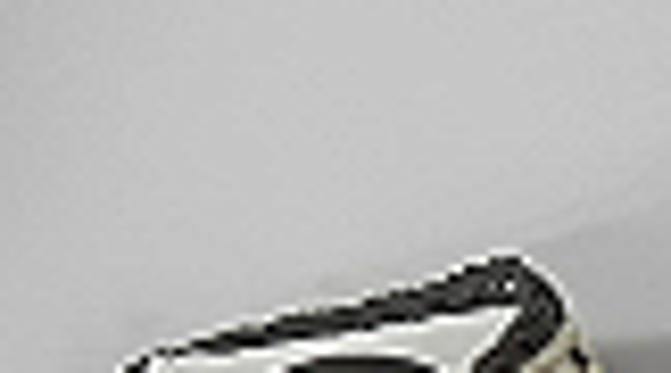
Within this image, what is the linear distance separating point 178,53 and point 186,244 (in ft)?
0.583

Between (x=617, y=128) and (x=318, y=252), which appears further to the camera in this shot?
(x=318, y=252)

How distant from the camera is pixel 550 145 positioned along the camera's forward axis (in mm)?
395

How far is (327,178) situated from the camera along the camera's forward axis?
0.509 m

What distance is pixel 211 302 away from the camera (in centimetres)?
65.4

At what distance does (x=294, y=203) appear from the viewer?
0.540m

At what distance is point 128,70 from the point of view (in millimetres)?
586

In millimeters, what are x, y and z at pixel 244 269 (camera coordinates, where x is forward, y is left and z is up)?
(607, 78, -70)

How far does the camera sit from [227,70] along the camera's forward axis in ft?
1.715

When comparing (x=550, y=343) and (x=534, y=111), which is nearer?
(x=550, y=343)

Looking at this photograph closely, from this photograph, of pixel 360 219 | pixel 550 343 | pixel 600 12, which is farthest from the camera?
pixel 360 219

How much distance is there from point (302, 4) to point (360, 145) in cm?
9.6

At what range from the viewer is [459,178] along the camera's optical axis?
442mm

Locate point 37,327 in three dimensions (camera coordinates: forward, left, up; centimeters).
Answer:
(89.7, 38.0, -18.0)

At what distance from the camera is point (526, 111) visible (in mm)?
396

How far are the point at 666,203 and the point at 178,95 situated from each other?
357 mm

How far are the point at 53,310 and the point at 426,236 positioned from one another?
555 mm

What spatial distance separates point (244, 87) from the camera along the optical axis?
52.1 cm

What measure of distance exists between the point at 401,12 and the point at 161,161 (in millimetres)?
278

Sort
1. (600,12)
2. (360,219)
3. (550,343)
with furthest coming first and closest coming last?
1. (360,219)
2. (600,12)
3. (550,343)

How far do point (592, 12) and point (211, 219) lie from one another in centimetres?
35.5

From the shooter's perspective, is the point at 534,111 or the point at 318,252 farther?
the point at 318,252

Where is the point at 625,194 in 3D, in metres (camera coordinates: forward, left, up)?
(0.381, -0.150, -0.005)
